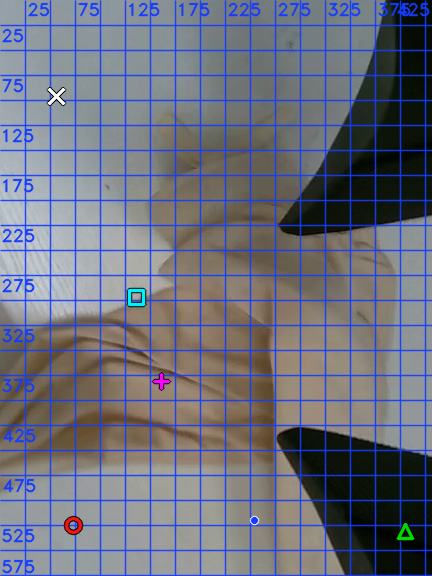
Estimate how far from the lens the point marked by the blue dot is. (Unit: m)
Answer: 0.472 m
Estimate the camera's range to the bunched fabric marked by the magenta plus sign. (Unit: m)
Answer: 0.398 m
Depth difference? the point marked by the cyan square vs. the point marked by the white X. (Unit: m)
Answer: 0.053 m
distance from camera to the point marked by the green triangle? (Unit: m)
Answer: 0.073 m
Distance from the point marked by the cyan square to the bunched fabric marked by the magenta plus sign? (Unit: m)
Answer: 0.082 m
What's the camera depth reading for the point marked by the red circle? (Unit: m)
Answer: 0.417 m
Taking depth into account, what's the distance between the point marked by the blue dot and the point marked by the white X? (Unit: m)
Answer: 0.439 m
